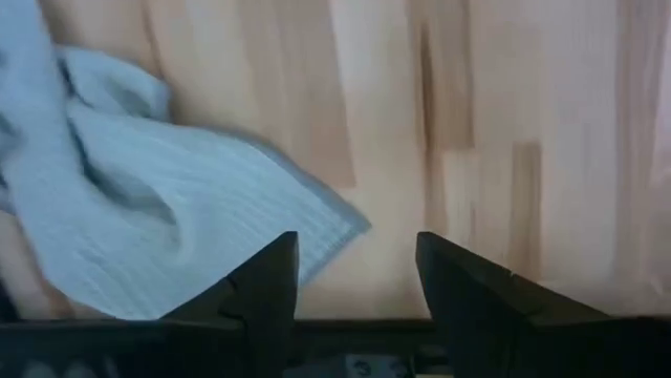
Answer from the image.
- the towel seen at column 148, row 200 camera depth: 17.2 centimeters
- sideways move to the towel seen at column 148, row 200: left: 10.4 centimeters
